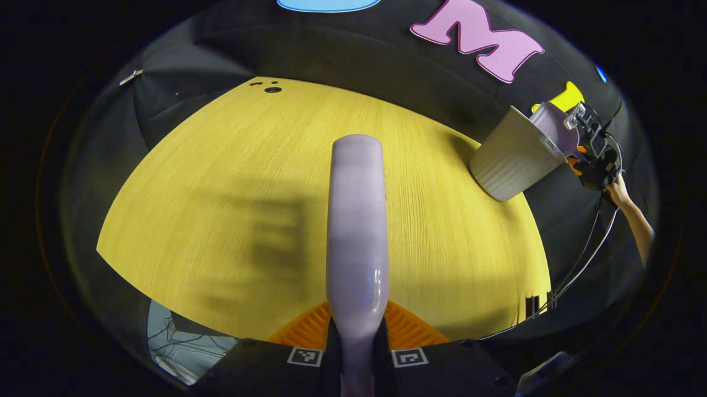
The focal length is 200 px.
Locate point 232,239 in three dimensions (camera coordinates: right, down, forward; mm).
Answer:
(-145, 53, 201)

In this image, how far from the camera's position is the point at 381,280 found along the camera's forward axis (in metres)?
0.102

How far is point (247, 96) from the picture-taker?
1.312 ft

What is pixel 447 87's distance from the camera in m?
0.464

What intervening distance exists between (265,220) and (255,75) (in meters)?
0.616

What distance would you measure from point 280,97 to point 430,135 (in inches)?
16.72

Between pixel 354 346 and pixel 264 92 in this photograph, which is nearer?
pixel 354 346

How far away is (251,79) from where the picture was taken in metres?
0.470

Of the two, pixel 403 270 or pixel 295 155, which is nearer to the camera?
pixel 403 270

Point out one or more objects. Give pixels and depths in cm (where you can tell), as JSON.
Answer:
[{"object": "bin", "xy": [507, 160], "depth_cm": 35.9}, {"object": "pan", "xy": [553, 126]}, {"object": "bare bench", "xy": [207, 170], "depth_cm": 24.5}, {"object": "broom handle", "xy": [357, 231], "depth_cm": 11.2}]

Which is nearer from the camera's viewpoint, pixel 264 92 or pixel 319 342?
pixel 319 342

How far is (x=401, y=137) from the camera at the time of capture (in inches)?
17.66

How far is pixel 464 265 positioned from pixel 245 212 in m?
0.349

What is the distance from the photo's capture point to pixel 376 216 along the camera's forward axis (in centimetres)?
11.8

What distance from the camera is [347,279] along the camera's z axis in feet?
0.327

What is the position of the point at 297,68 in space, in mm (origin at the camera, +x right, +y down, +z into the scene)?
(-171, -462, 469)

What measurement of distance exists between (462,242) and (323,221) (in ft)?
0.805

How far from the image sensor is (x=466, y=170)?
1.520 ft
